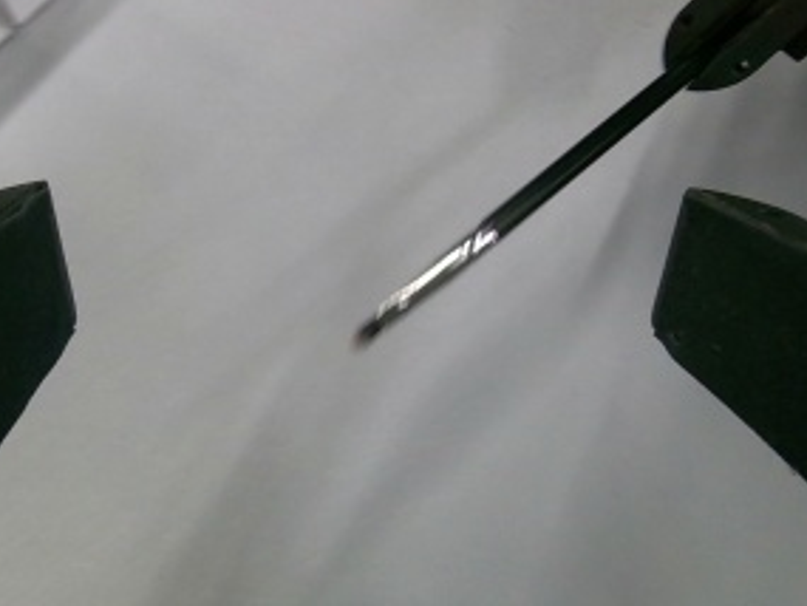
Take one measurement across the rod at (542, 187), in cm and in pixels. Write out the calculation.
Actual span ~ 11.8 cm
Opposite edges: (356, 342), (705, 53)
Span in pixels = sqrt((705 - 356)**2 + (342 - 53)**2) = 453 px
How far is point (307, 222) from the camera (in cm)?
20.0
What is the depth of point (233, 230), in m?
0.20
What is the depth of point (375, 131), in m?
0.21
